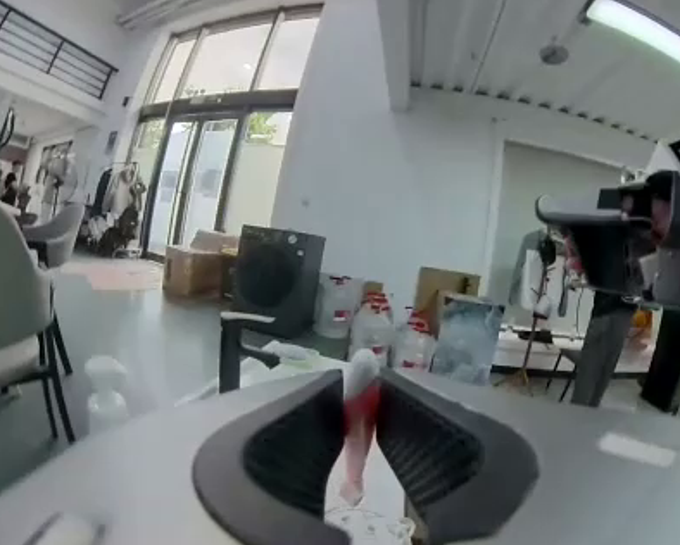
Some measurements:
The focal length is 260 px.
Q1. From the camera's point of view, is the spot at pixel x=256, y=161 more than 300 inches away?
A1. no

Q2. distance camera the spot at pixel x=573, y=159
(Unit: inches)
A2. 85.7 inches

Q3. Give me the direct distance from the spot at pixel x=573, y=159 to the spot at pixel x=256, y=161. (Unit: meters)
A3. 4.004 meters

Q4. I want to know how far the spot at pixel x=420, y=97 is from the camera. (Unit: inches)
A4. 93.3 inches

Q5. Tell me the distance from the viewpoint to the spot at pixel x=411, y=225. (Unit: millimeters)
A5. 2553 millimeters

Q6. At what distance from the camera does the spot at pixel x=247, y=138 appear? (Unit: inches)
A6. 127.2 inches

